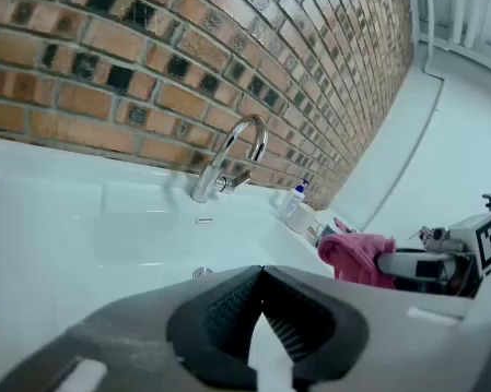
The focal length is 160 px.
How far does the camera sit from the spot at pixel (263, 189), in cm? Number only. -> 69.4
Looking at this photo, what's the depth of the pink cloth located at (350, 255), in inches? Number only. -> 7.7
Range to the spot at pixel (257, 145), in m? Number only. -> 0.292
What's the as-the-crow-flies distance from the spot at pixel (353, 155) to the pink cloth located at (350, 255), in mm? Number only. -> 1374
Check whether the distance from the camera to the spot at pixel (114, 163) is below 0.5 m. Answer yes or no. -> yes
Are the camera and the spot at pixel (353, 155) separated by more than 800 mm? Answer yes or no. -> yes
